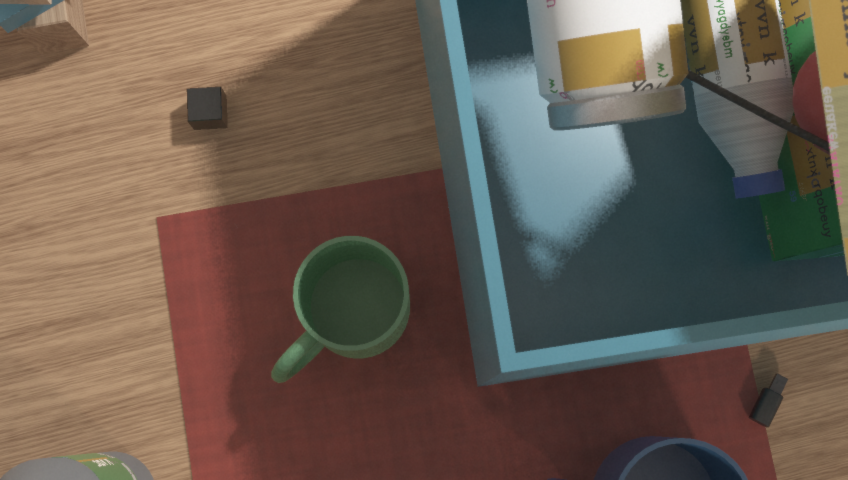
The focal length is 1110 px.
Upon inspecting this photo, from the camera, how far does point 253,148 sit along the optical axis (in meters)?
0.770

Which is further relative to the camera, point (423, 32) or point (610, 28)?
point (423, 32)

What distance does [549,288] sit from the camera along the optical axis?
0.751 meters

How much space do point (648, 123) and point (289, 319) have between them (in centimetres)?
28.1

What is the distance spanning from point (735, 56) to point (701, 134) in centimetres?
11.2

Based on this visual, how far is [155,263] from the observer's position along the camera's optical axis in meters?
0.757

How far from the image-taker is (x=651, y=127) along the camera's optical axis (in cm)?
76.9

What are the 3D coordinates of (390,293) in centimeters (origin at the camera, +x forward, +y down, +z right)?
(74.9, 3.6, -2.3)

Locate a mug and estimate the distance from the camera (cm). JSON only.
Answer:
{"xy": [346, 303], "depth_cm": 74.8}

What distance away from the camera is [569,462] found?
73.5cm

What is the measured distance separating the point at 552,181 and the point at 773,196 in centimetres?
14.5

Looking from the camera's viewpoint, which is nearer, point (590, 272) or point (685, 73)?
point (685, 73)

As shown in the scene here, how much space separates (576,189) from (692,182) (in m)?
0.080

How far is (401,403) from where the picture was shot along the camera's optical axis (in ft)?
2.431

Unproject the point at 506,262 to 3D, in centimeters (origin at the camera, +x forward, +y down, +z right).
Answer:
(75.3, 1.5, 5.6)

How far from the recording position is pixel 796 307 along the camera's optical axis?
0.749 meters

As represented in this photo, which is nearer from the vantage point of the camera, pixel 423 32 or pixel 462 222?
pixel 462 222

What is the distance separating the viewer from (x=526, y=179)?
0.763 meters

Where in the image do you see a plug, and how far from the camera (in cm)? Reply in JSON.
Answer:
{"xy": [768, 402], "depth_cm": 73.1}
